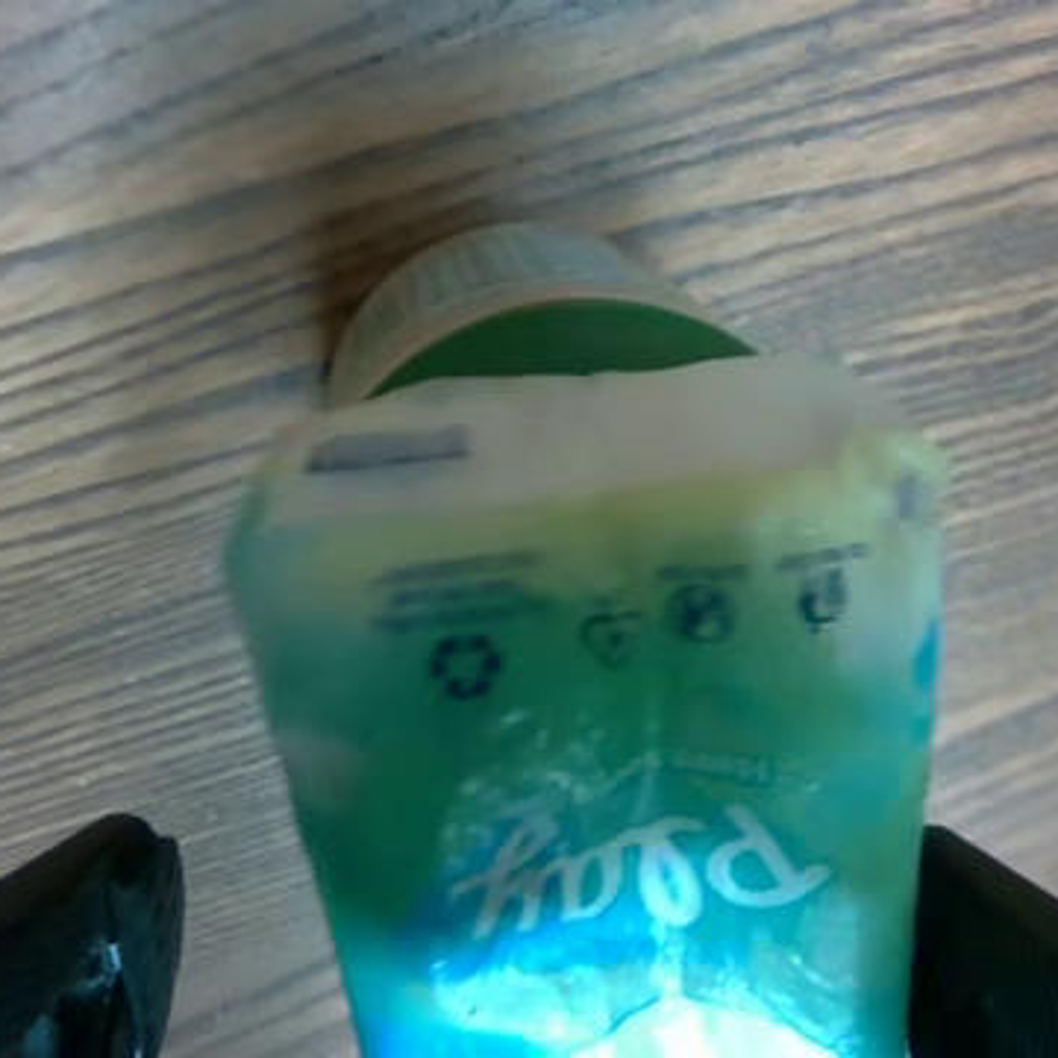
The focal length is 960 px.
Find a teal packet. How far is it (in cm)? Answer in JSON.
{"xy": [586, 574], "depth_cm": 6.4}
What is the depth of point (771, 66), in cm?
15.2
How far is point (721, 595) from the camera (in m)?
0.065
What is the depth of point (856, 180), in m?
0.162
